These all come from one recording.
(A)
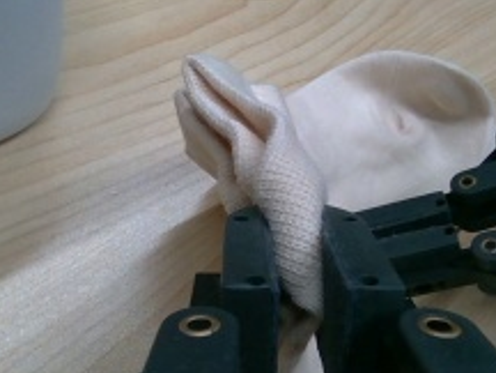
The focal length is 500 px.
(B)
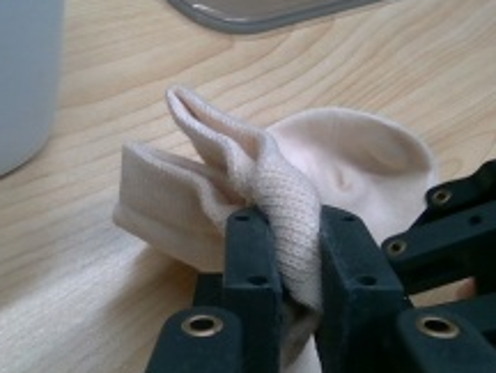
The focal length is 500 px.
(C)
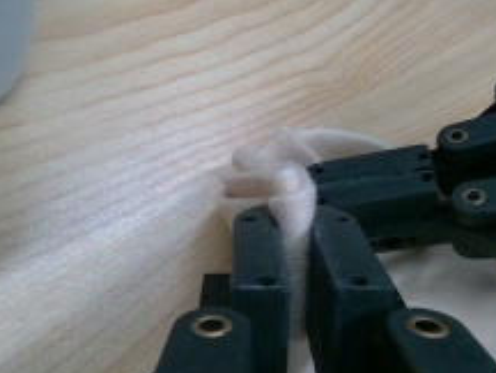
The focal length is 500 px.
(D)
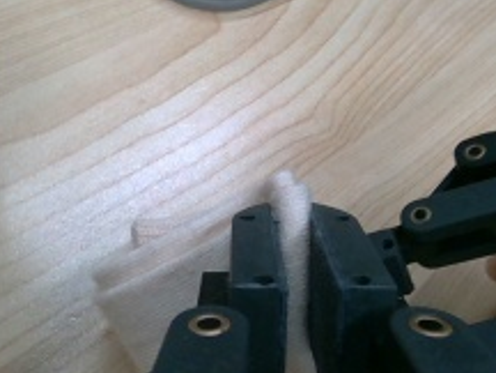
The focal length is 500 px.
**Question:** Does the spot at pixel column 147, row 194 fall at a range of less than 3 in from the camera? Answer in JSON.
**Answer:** {"estimate": false}

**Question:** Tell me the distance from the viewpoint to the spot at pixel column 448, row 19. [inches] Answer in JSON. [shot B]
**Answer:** {"estimate_in": 14.6}

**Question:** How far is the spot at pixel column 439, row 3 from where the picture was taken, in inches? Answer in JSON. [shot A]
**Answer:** {"estimate_in": 12.4}

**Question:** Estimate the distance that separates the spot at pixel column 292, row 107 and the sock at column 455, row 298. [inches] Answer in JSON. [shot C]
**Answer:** {"estimate_in": 3.5}

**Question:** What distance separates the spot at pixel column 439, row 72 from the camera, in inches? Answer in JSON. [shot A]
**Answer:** {"estimate_in": 7.7}

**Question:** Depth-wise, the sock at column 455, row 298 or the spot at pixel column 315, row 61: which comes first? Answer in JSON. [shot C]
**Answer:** {"estimate": "sock at column 455, row 298"}

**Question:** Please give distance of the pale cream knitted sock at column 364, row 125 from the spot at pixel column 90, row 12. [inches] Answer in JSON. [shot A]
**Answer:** {"estimate_in": 4.9}

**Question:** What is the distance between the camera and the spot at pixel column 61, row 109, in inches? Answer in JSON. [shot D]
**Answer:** {"estimate_in": 6.6}

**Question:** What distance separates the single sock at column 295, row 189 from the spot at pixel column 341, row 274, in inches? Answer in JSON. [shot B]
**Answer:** {"estimate_in": 1.0}

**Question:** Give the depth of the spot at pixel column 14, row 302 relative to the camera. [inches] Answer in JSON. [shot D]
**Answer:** {"estimate_in": 5.1}

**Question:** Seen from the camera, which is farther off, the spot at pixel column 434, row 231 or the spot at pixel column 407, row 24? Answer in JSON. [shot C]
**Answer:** {"estimate": "spot at pixel column 407, row 24"}

